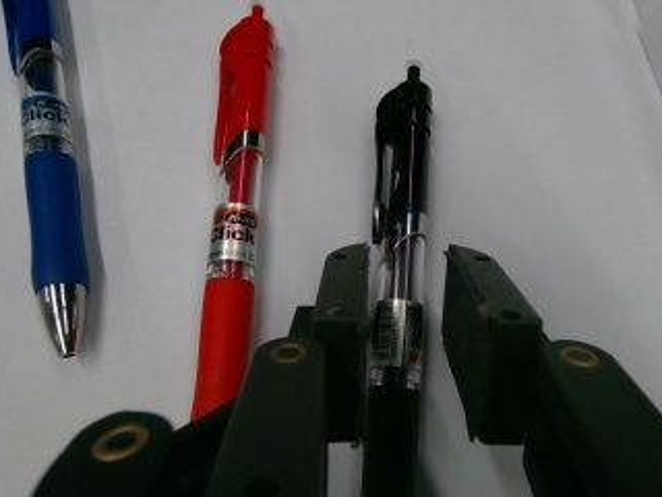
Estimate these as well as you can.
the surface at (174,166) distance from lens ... 132 millimeters
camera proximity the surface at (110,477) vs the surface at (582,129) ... The surface at (110,477)
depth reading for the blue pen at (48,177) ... 120 millimeters
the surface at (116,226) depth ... 125 millimeters
